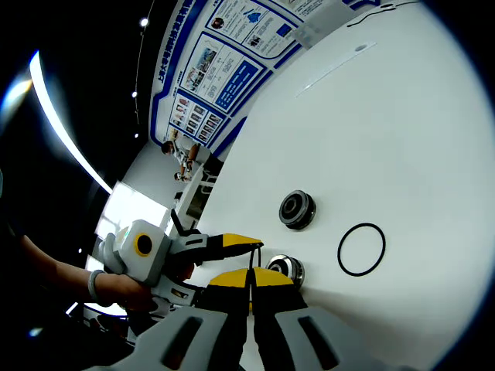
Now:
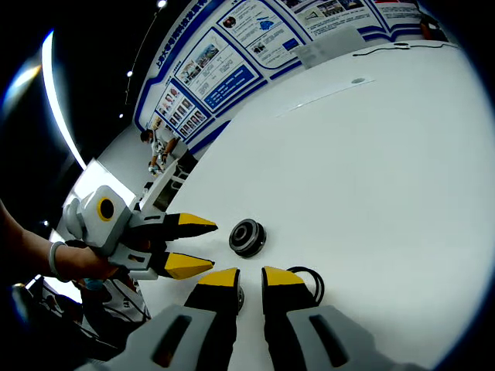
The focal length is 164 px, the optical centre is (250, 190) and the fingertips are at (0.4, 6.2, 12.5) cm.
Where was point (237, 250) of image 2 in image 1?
[288, 222]
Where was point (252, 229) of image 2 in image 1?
[302, 200]
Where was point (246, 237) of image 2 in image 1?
[296, 209]
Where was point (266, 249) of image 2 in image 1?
[317, 218]
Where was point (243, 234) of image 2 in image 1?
[293, 206]
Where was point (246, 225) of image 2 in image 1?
[295, 196]
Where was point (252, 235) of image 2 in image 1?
[302, 206]
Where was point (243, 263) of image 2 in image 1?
[296, 237]
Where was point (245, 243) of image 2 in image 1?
[296, 214]
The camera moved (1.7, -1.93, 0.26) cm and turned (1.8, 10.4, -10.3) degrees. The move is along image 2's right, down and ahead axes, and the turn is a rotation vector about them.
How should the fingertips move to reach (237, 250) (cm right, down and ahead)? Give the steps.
Same point in image 1: (288, 222)
Lens distortion: small
Without the rotation = (288, 222) rotated by (-1.8, -10.4, 10.3) degrees = (251, 230)
Shift in y = 230 - 250 = -20 px
Pixels from centre = 230 - 190 = 40 px
Depth = (focal length × move down - pixels from centre × move ahead) / shift = (164 × (-1.93) - 40 × 0.26) / (-20) = (-316.52 - 10.4) / (-20) = -326.92 / (-20) = 16.3 cm
Right of the camera ≈ -1.3 cm
Down from the camera ≈ 6.2 cm
Offset = (right, down, depth) - fingertips = (-1.3, 6.2, 16.3) - (0.4, 6.2, 12.5) = (-1.7, 0.0, 3.8) cm
Between the fingers? no
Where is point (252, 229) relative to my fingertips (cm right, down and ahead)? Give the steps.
Same point in image 1: (302, 200)
Lens distortion: small
Without the rotation = (302, 200) rotated by (-1.8, -10.4, 10.3) degrees = (268, 211)
Shift in y = 211 - 229 = -18 px
Pixels from centre = 211 - 190 = 21 px
Depth = (focal length × move down - pixels from centre × move ahead) / shift = (164 × (-1.93) - 21 × 0.26) / (-18) = (-316.52 - 5.46) / (-18) = -321.98 / (-18) = 17.9 cm
Right of the camera = (x - centre x) × depth / focal length = (252 - 250) × 17.9 / 164 = 0.2 cm
Down from the camera = (y - centre y) × depth / focal length = (229 - 190) × 17.9 / 164 = 4.3 cm
Offset = (right, down, depth) - fingertips = (0.2, 4.3, 17.9) - (0.4, 6.2, 12.5) = (-0.2, -1.9, 5.4) cm
Between the fingers? no
